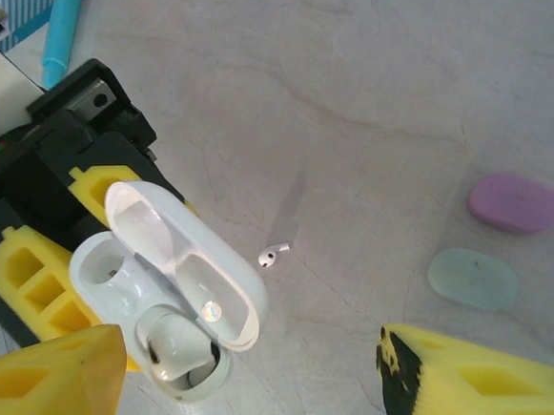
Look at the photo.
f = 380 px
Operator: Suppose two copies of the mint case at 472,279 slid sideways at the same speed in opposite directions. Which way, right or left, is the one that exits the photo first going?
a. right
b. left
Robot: a. right
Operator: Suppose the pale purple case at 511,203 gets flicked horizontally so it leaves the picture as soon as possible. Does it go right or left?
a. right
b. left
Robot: a. right
